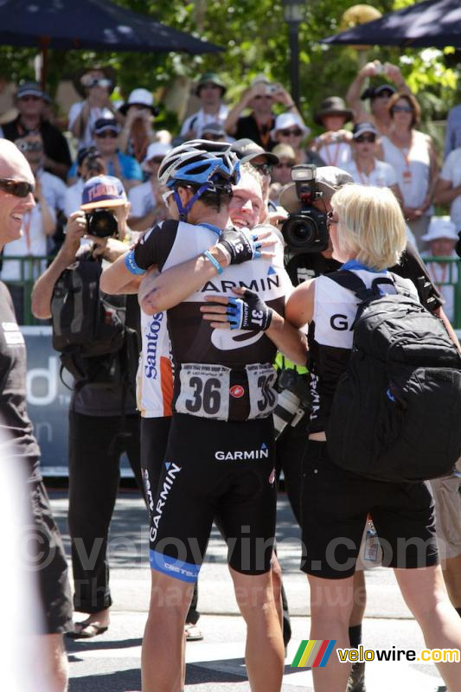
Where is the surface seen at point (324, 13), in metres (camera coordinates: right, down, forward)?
(1.72, -6.06, 42.62)

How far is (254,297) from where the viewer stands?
8289 millimetres

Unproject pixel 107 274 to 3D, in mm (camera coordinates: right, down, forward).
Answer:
(-457, -265, 8695)

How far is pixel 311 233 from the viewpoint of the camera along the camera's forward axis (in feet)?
30.3

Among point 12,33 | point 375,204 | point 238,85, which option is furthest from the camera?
point 238,85

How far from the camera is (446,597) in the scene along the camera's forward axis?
27.2 feet

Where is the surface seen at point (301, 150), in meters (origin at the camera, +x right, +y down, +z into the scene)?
(0.67, -1.84, 22.08)

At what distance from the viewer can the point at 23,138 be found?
21734 mm

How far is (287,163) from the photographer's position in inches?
781

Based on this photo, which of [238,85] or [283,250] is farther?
[238,85]

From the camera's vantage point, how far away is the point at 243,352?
830 cm

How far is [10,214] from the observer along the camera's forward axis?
8117mm

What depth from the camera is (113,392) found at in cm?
1184

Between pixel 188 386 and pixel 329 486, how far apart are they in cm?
62

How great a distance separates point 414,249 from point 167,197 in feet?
4.87

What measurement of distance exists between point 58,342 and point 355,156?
9.91 meters

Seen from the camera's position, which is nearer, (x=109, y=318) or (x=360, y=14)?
(x=109, y=318)

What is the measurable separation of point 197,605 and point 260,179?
331 centimetres

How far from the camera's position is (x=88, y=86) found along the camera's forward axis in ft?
78.9

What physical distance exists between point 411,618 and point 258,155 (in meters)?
2.97

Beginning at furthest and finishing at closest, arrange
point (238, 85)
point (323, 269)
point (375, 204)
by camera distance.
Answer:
point (238, 85) > point (323, 269) > point (375, 204)

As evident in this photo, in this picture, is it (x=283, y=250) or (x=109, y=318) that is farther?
(x=109, y=318)

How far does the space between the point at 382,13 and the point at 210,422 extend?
36.8 m
